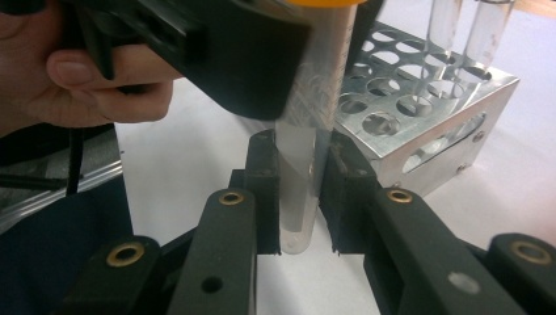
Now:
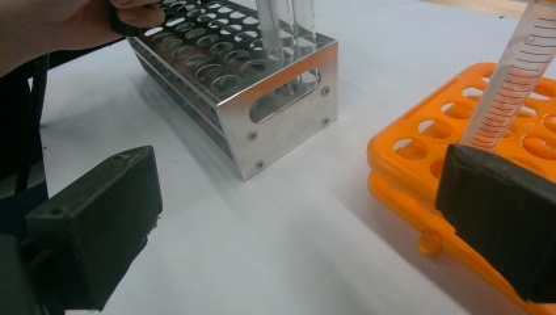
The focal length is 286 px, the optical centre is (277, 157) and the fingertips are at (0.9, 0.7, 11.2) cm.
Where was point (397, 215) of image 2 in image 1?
out of view
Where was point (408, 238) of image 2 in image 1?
out of view
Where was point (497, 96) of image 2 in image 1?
out of view
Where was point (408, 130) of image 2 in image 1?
out of view
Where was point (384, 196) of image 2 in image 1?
out of view
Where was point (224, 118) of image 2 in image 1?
[381, 170]
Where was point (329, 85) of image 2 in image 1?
[485, 131]
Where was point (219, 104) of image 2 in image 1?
[382, 156]
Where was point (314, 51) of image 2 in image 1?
[489, 94]
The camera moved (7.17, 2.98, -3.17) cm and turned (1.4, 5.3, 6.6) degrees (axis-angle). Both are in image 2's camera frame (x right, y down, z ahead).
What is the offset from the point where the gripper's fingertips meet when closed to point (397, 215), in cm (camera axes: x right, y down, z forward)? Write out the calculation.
Match in image 1: out of view, so can't triangulate
Depth ≈ 16.9 cm
Right of the camera = (x - centre x) × depth / focal length = (397 - 277) × 16.9 / 286 = 7.1 cm
Down from the camera = (y - centre y) × depth / focal length = (215 - 157) × 16.9 / 286 = 3.4 cm
Offset = (right, down, depth) - fingertips = (7.1, 3.4, 16.9) - (0.9, 0.7, 11.2) = (6.2, 2.7, 5.7) cm
Between the fingers? no
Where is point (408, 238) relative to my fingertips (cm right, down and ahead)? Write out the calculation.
Match in image 1: out of view, so can't triangulate
Depth ≈ 17.2 cm
Right of the camera = (x - centre x) × depth / focal length = (408 - 277) × 17.2 / 286 = 7.9 cm
Down from the camera = (y - centre y) × depth / focal length = (238 - 157) × 17.2 / 286 = 4.9 cm
Offset = (right, down, depth) - fingertips = (7.9, 4.9, 17.2) - (0.9, 0.7, 11.2) = (7.0, 4.2, 6.0) cm
Between the fingers? no
